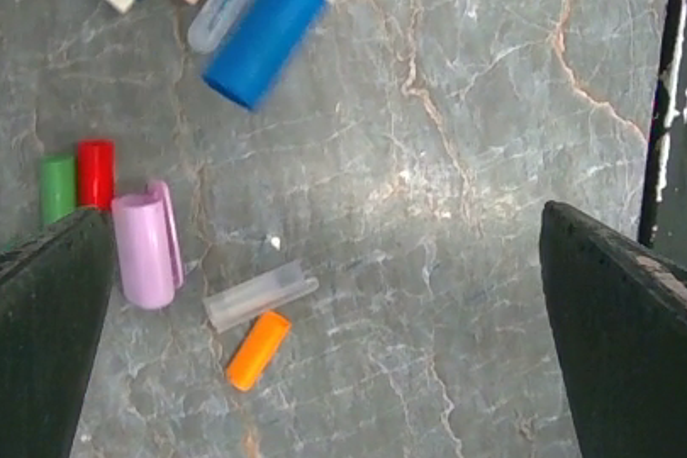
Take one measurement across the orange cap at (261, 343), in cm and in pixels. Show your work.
Real size ≈ 3.2 cm
Opposite edges: (235, 385), (279, 315)
Apparent size = √((279 - 235)² + (385 - 315)²) = 83 px
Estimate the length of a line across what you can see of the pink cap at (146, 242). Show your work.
Real size ≈ 4.2 cm
Opposite edges: (138, 193), (157, 307)
Apparent size = √((157 - 138)² + (307 - 193)²) = 116 px
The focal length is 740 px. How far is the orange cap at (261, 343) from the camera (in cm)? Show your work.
Depth = focal length · real size / apparent size = 740 · 3.2 / 83 = 28.5 cm
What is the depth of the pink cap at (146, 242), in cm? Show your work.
Depth = focal length · real size / apparent size = 740 · 4.2 / 116 = 26.8 cm
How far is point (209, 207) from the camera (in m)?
0.283
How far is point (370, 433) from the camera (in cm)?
30.9
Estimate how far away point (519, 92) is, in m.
0.302
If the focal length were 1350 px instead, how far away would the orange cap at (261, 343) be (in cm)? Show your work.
Depth = focal length · real size / apparent size = 1350 · 3.2 / 83 = 52.0 cm
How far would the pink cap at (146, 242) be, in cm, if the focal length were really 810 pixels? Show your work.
Depth = focal length · real size / apparent size = 810 · 4.2 / 116 = 29.3 cm
